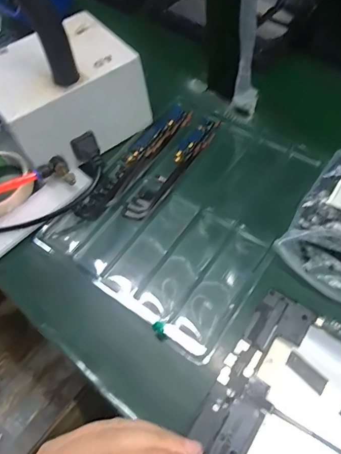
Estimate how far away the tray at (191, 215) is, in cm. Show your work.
Opposite edges: (297, 148), (157, 336)
Real span ~ 26.1 cm
Apparent span = sqrt((297 - 157)**2 + (336 - 148)**2) = 234 px
Focal length ~ 390 px
Distance from the camera = focal length * real span / apparent span = 390 * 26.1 / 234 = 43.5 cm
